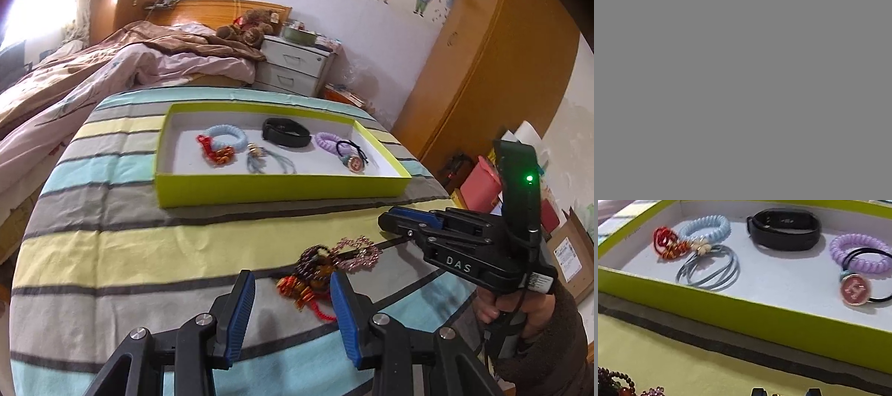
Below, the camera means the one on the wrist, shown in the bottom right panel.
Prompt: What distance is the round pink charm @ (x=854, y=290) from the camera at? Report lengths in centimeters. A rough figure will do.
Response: 17 cm

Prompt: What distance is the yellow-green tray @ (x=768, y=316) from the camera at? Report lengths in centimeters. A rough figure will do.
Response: 14 cm

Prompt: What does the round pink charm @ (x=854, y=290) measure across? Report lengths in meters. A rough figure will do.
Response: 0.02 m

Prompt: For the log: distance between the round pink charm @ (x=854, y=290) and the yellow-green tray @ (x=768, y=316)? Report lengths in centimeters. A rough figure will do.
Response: 6 cm

